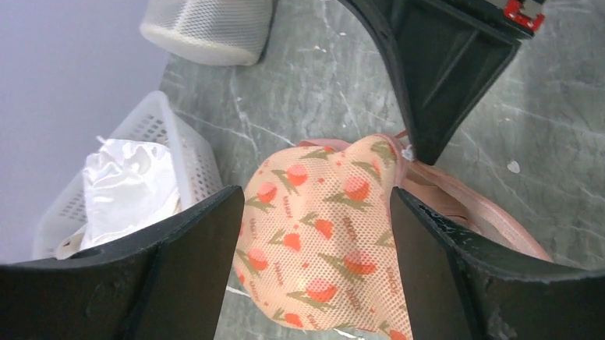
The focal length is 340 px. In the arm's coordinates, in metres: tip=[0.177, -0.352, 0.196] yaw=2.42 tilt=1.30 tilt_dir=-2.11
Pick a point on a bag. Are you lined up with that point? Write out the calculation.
Bag: pixel (327, 231)
Where the gripper would land, going straight down: (440, 238)
Offset right in the image ≈ -0.085 m
Offset up in the image ≈ 0.005 m
Image right, in the arm's axes = (cos(yaw), sin(yaw)) = (cos(2.42), sin(2.42)) = (-0.751, 0.661)
Image up, in the arm's axes = (-sin(yaw), cos(yaw)) = (-0.661, -0.751)
Move = offset right × image right + offset up × image up = -0.085 × (-0.751, 0.661) + 0.005 × (-0.661, -0.751) = (0.061, -0.060) m
New position = tip + move = (0.177, -0.352) + (0.061, -0.060) = (0.238, -0.412) m
Length of the move = √(0.061² + (-0.060)²) = 0.086 m
Lined up (within 0.02 m)? 0.086 ≥ 0.02, so no
